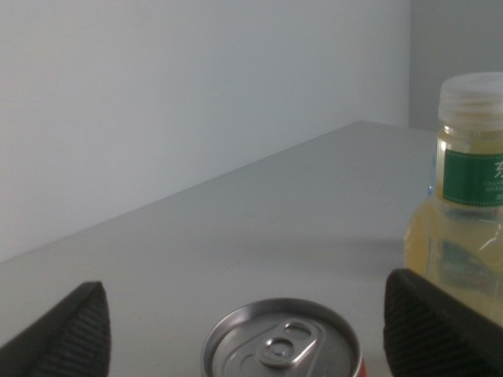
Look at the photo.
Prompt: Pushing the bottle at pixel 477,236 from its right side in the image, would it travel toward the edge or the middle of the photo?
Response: the middle

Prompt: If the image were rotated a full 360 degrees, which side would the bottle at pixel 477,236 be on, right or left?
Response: right

